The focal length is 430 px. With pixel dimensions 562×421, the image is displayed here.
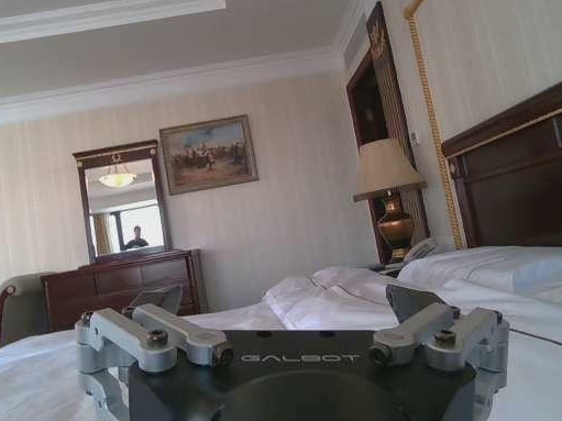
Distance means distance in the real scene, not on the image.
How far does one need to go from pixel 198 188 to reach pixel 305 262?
1140 mm

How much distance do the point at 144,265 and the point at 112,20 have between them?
177.0 centimetres

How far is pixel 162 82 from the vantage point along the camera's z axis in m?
3.83

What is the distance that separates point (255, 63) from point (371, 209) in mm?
1681

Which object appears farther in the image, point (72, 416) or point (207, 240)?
point (207, 240)

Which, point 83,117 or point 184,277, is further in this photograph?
point 83,117

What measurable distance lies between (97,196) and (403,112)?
8.569 feet

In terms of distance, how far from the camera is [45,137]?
3741 millimetres

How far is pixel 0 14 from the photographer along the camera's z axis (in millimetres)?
2671

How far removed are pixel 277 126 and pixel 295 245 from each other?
107.7cm

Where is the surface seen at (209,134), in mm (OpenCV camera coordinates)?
(-641, -681, 3819)

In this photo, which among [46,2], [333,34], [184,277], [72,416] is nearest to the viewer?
[72,416]

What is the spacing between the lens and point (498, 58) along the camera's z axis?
168.8 cm

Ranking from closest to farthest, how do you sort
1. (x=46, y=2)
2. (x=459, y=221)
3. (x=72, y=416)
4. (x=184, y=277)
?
(x=72, y=416) < (x=459, y=221) < (x=46, y=2) < (x=184, y=277)

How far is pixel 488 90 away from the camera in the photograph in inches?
70.53

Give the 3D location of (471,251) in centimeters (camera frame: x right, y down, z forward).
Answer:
(74.2, 15.8, 171.2)

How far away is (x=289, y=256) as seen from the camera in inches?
149.40

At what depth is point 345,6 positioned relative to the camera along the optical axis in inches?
126.98

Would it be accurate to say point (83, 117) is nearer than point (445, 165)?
No

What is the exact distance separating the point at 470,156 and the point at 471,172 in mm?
71

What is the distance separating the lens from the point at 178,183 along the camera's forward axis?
377.4 centimetres

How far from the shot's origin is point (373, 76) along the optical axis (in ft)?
10.79

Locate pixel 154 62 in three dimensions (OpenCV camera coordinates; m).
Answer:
(-1.067, -1.254, 3.541)
